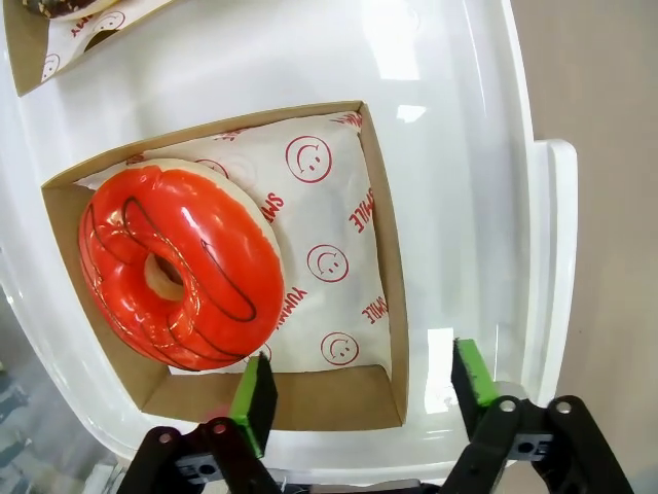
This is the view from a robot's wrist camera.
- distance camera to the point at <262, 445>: 4.3 inches.
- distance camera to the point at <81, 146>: 5.9 inches.
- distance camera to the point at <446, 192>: 5.4 inches.
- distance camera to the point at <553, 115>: 5.0 inches.
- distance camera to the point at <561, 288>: 4.9 inches.
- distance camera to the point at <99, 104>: 5.5 inches.
